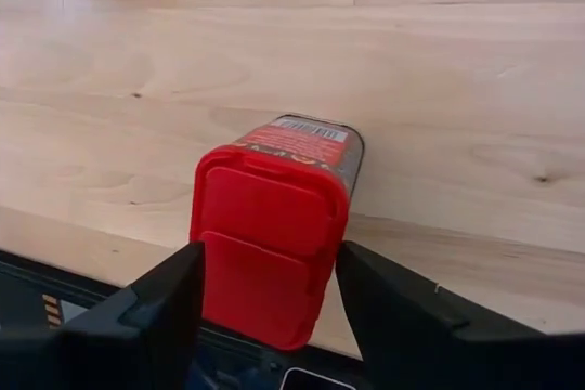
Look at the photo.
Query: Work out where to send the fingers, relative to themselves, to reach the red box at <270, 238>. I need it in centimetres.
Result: 0.3 cm to the left / 0.6 cm up / 0.1 cm back
